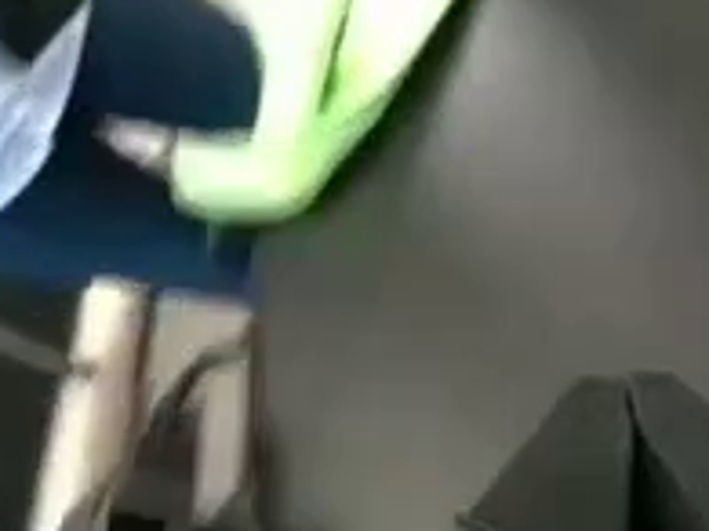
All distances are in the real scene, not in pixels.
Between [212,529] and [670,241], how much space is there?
150 millimetres

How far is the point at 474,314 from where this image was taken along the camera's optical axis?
301 millimetres

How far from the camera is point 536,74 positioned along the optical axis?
318 millimetres

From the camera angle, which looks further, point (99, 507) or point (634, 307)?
point (99, 507)

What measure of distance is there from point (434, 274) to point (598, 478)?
0.243 meters

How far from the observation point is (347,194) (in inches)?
14.78

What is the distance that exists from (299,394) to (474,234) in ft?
0.254

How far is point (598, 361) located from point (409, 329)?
2.92 inches

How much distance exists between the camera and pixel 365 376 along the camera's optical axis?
0.330 metres

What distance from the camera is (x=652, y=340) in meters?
0.248

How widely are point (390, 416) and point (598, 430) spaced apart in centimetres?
22.6

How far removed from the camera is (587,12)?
31.0cm

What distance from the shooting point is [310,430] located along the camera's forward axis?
1.121 ft

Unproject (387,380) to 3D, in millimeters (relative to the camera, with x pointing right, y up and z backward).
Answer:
(10, -31, -321)

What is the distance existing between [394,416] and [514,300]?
47 millimetres

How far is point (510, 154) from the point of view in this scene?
1.028ft

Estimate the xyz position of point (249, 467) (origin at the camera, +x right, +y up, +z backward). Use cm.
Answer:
(-3.0, -6.0, -36.1)

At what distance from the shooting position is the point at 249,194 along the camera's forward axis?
0.386 metres

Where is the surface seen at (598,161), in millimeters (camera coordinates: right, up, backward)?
(60, 25, -285)
